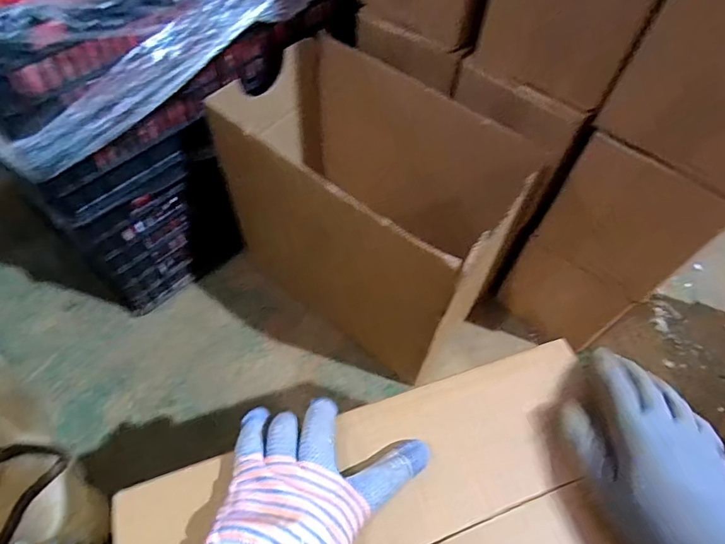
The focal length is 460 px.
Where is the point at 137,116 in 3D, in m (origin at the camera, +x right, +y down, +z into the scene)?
(-0.253, -0.175, 0.516)

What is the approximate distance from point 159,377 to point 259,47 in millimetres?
490

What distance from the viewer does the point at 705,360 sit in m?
0.72

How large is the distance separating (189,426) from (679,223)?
65.9 centimetres

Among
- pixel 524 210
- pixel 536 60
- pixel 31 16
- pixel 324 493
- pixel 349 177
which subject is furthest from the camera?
pixel 349 177

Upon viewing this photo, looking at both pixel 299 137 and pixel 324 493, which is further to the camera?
pixel 299 137

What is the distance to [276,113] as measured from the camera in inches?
25.16

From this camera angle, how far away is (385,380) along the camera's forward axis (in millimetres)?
676

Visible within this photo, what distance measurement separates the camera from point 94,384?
666mm

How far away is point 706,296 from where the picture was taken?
81.2 cm

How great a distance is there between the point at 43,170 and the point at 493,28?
1.616 feet

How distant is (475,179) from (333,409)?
0.41 meters

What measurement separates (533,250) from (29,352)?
29.25 inches

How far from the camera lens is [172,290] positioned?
0.76 meters

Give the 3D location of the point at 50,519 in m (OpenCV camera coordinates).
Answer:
(-0.284, 0.224, 0.416)

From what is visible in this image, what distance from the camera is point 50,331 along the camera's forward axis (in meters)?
0.71

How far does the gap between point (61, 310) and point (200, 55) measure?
48.3 cm

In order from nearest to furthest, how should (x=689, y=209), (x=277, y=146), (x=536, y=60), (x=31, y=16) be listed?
(x=31, y=16) → (x=689, y=209) → (x=536, y=60) → (x=277, y=146)

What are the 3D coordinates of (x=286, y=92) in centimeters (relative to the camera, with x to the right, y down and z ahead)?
(-10.4, -24.6, 62.7)

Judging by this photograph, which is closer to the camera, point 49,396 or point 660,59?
point 660,59

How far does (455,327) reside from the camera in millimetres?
736

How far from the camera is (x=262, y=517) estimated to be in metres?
0.26
